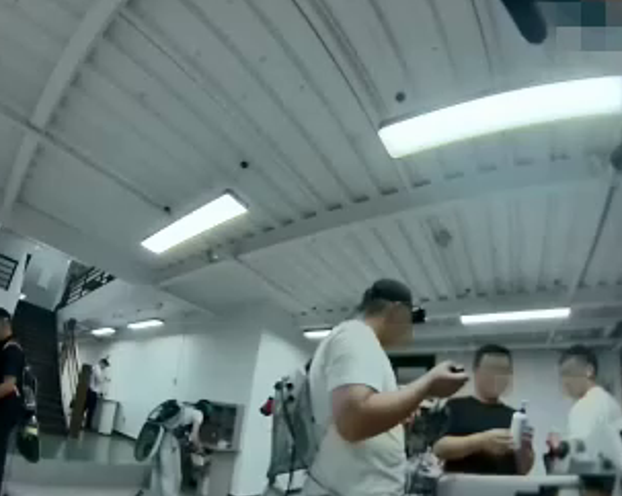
Which is further into the scene, pixel (167, 173) or pixel (126, 279)?
pixel (126, 279)
Could you check if pixel (85, 259) is closer to the camera than 810 cm? Return a boolean.
true
How much distance lies between pixel (167, 173) and pixel (253, 175), point to point? I need it in cm. Number only.
76
How far is pixel (499, 109) away from pixel (347, 173)? I need it in cm. Number only.
125
